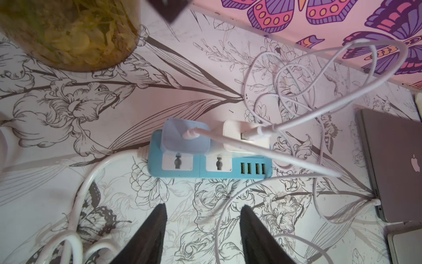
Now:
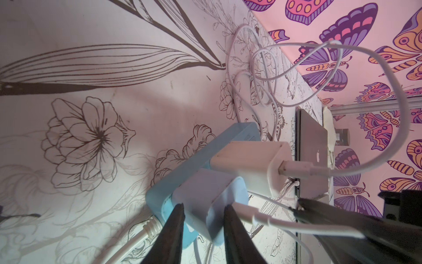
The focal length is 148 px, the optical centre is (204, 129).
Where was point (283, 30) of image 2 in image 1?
[313, 35]
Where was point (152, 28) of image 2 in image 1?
[182, 91]
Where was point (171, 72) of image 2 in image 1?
[199, 117]
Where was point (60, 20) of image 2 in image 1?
[133, 109]
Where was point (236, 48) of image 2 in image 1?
[256, 76]
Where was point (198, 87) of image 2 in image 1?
[222, 122]
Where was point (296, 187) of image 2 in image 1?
[376, 207]
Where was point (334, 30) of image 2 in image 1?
[382, 13]
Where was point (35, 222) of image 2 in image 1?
[129, 226]
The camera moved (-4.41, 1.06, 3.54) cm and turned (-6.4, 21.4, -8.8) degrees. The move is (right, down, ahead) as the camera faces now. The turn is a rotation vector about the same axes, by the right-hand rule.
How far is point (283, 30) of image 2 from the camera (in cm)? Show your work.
Same point in image 1: (313, 35)
Lens distortion: small, but non-square pixels can throw off triangulation
Depth by eye ~ 34.6 cm
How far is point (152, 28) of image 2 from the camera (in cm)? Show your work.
Same point in image 1: (182, 91)
Lens distortion: small, but non-square pixels can throw off triangulation
Depth by eye ~ 14.6 cm
